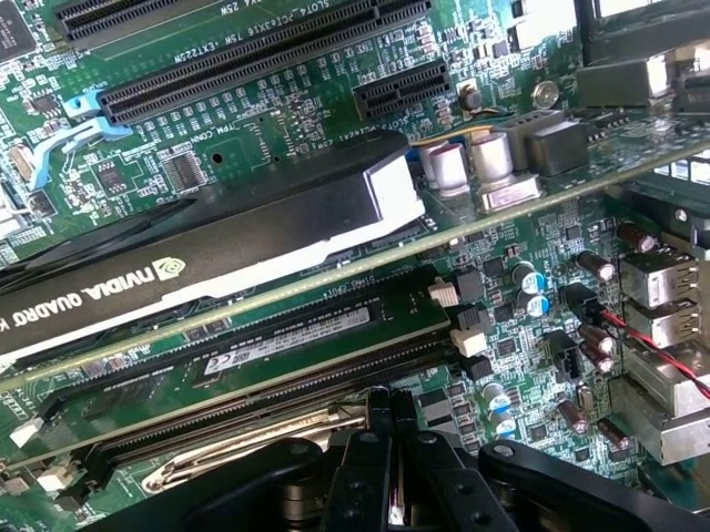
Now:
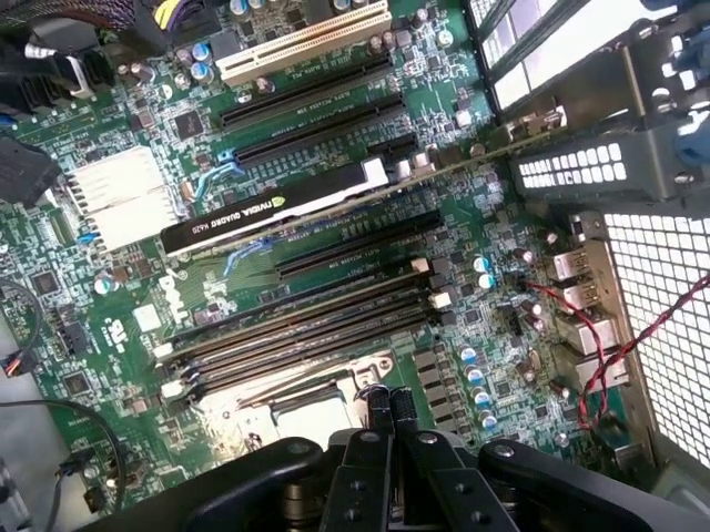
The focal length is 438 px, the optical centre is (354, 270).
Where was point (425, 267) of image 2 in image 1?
[451, 299]
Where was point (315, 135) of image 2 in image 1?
[259, 62]
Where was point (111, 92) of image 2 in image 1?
out of view
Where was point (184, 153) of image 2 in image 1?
[7, 92]
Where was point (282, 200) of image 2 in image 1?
[178, 264]
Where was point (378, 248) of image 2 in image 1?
hidden
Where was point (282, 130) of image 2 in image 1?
[194, 49]
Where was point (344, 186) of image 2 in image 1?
[327, 232]
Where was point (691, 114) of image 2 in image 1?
out of view
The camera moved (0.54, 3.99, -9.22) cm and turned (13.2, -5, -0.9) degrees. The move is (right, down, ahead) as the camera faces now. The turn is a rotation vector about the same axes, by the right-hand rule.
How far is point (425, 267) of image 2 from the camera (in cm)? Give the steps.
Match in image 1: (451, 299)
Lens distortion: small
With the camera's turn undone = (451, 299) rotated by (-13.2, 5, 0.9) degrees = (496, 408)
Disparity in y = 408 - 267 = 141 px
Pixels from centre = 408 - 270 = 138 px
Depth = (focal length * move down - pixels from centre * move ahead) / disparity = (438 * 3.99 - 138 * (-9.22)) / 141 = (1747.62 - (-1272.36)) / 141 = 3019.98 / 141 = 21.4 cm
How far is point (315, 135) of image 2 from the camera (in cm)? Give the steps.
Match in image 1: (259, 62)
Lens distortion: small
With the camera's turn undone = (259, 62) rotated by (-13.2, 5, 0.9) degrees = (306, 176)
Disparity in y = 176 - 135 = 41 px
Pixels from centre = 176 - 270 = -94 px
Depth = (focal length * move down - pixels from centre * move ahead) / disparity = (438 * 3.99 - (-94) * (-9.22)) / 41 = (1747.62 - 866.68) / 41 = 880.94 / 41 = 21.5 cm
